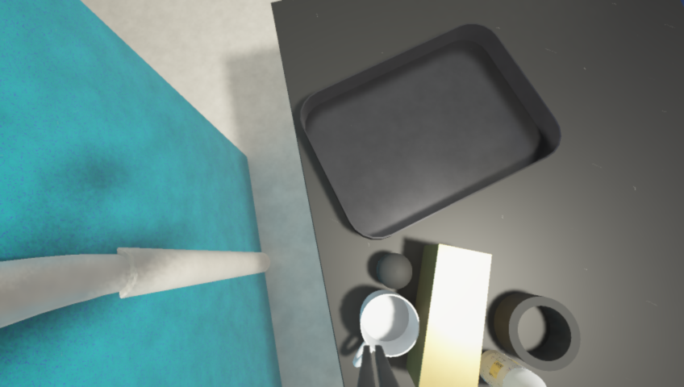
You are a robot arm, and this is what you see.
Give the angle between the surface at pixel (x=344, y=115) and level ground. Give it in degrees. 0
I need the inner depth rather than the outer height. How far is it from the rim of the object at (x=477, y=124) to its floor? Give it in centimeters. 4
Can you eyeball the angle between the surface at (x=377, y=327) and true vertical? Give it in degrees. 90
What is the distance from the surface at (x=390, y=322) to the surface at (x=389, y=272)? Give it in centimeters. 10
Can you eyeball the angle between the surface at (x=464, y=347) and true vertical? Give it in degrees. 90
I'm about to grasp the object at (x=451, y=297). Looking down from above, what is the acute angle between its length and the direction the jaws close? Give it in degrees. 78
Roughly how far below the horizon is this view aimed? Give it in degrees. 78
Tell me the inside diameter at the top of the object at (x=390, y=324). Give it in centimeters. 8
